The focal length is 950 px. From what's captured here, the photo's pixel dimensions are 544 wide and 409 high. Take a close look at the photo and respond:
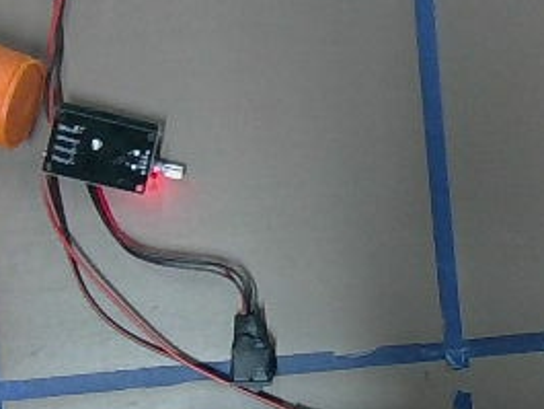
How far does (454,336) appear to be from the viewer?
1.579ft

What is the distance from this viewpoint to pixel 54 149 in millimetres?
472

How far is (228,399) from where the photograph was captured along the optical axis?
487 millimetres

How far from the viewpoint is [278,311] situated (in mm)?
485

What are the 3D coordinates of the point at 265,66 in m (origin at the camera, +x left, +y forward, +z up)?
(0.003, 0.485, 0.068)

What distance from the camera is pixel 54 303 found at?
49.2 cm

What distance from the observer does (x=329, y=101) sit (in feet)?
1.585

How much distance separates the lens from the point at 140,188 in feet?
1.545

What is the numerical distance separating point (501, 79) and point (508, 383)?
0.156 metres

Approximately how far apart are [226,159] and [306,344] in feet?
0.335

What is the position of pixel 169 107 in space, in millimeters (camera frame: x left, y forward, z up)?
(51, 488, 48)

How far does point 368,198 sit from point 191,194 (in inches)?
3.51

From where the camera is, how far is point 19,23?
49.1 centimetres

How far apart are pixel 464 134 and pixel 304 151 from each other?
81 millimetres

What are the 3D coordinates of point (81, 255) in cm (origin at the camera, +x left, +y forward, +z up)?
(9.6, 49.0, -2.6)

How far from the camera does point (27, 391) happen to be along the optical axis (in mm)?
492

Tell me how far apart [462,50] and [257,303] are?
0.539 ft

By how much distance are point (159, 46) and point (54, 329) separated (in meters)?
0.152
